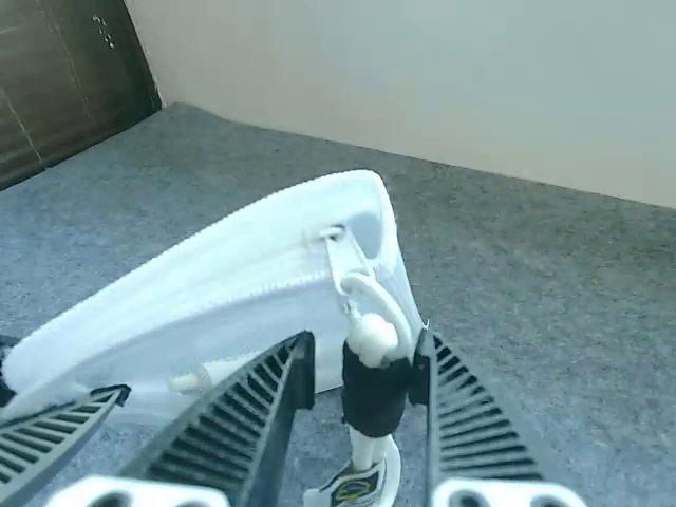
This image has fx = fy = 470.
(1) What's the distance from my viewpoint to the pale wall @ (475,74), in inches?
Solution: 17.6 in.
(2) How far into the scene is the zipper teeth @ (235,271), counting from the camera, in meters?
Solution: 0.136 m.
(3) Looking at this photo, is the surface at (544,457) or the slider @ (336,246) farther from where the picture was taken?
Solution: The slider @ (336,246).
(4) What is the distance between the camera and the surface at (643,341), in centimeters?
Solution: 31.6 cm.
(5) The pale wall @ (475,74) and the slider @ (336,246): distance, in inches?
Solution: 14.7 in.
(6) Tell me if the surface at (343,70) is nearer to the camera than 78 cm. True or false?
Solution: True.
